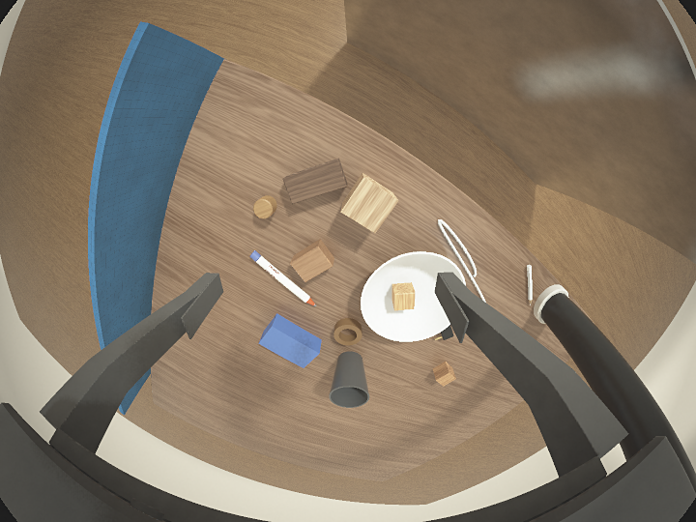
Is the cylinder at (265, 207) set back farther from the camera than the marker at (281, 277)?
No
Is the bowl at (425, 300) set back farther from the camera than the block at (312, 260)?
Yes
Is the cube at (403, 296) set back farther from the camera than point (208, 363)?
No
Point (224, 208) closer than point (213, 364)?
Yes
